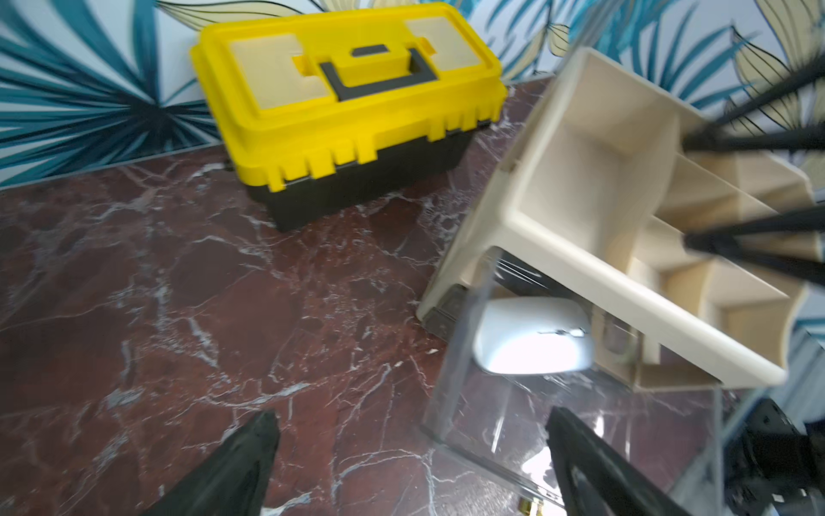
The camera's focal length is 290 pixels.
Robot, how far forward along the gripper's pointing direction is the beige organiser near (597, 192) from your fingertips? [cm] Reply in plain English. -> In the pointing direction, the distance still to close between the jaws and the beige organiser near (597, 192) is 18 cm.
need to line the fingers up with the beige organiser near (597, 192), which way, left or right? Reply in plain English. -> The lateral correction needed for the beige organiser near (597, 192) is to the right.
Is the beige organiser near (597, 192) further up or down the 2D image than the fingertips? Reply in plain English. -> In the 2D image, the beige organiser near (597, 192) appears further up.
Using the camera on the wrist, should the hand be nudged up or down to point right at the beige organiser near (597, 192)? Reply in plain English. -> In the camera picture, the jaws need to travel toward the beige organiser near (597, 192) by going up.
